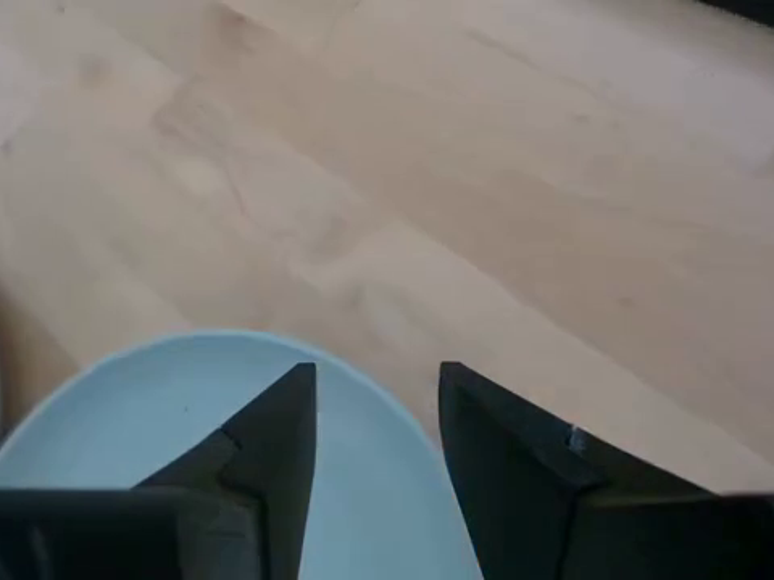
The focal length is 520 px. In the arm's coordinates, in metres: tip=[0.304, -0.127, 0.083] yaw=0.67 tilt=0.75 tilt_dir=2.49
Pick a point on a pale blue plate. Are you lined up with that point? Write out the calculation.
Pale blue plate: at (131, 413)
Where the gripper would land if it went straight down: (402, 417)
Gap right in the picture ≈ -0.106 m
Gap up in the picture ≈ 0.006 m
Picture right, in the arm's axes = (cos(yaw), sin(yaw)) = (cos(0.67), sin(0.67)) = (0.784, 0.621)
Picture up, in the arm's axes = (-sin(yaw), cos(yaw)) = (-0.621, 0.784)
Move = gap right × picture right + gap up × picture up = -0.106 × (0.784, 0.621) + 0.006 × (-0.621, 0.784) = (-0.087, -0.061) m
New position = tip + move = (0.304, -0.127) + (-0.087, -0.061) = (0.217, -0.188) m
Distance to move = √((-0.087)² + (-0.061)²) = 0.106 m
Lined up (within 0.02 m)? 0.106 ≥ 0.02, so no
